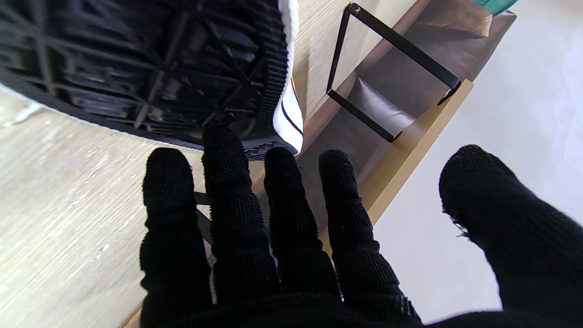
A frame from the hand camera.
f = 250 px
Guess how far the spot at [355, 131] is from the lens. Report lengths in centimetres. About 49.4 centimetres.
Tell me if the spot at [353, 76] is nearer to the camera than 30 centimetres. no
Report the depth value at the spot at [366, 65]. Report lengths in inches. About 20.9 inches.
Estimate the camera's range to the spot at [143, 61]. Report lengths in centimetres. It's roughly 6.5 centimetres from the lens.
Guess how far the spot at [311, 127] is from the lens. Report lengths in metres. Roughly 0.489 metres.
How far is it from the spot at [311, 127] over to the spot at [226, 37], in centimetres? About 42.9 centimetres.
